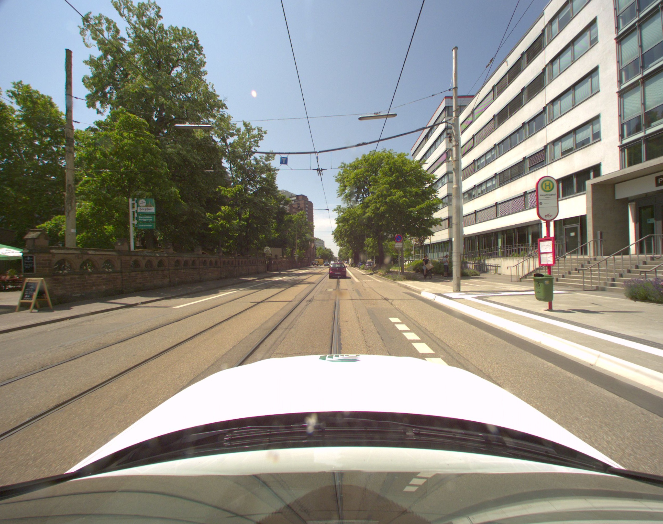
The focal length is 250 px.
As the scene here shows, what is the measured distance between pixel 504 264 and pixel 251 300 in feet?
61.3

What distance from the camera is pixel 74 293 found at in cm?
1043

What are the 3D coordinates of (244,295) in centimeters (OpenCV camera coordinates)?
(-438, 165, 1186)

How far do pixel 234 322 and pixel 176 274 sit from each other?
13474 mm

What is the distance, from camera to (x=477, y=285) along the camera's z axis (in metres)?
12.8

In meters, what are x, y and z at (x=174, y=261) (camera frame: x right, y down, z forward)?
(-11.04, 0.09, 16.98)

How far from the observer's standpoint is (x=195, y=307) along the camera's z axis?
344 inches

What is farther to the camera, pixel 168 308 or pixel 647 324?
pixel 168 308

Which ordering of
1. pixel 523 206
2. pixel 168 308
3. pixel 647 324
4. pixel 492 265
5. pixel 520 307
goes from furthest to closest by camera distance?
pixel 523 206, pixel 492 265, pixel 168 308, pixel 520 307, pixel 647 324

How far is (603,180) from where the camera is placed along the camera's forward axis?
523 inches

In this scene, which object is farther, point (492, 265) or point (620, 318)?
point (492, 265)

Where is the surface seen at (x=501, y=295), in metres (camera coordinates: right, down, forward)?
(6.18, 1.29, 9.29)

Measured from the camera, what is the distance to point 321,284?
55.7 feet

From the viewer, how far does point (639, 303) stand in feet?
22.5

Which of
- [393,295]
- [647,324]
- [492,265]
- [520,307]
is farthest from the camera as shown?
[492,265]

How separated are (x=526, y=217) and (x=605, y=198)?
865cm

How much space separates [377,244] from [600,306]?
888 inches

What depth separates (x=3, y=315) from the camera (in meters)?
8.05

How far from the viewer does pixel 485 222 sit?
2855cm

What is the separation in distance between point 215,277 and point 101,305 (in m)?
12.6

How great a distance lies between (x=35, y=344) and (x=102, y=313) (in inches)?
174

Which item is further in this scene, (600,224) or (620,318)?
(600,224)

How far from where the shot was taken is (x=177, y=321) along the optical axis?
672 cm
